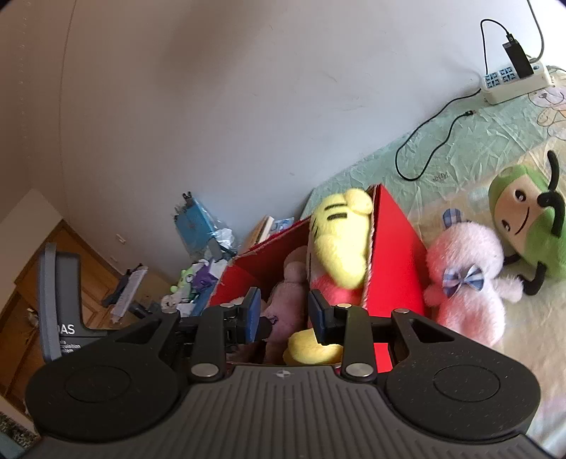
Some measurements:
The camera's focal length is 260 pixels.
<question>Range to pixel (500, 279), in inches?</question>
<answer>7 in</answer>
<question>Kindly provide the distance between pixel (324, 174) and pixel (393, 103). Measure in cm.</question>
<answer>29 cm</answer>
